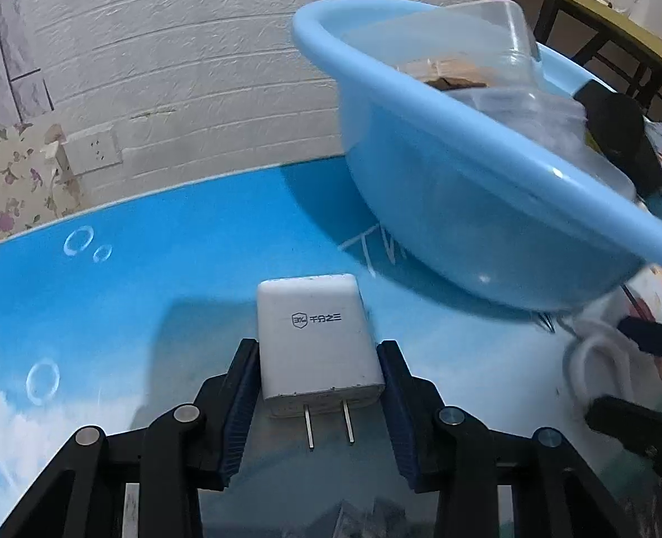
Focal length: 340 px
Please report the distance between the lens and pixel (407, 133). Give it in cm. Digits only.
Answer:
9.9
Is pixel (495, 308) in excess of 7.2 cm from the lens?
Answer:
yes
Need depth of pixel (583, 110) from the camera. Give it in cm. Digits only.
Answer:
8.9
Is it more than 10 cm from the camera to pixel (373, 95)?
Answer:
no
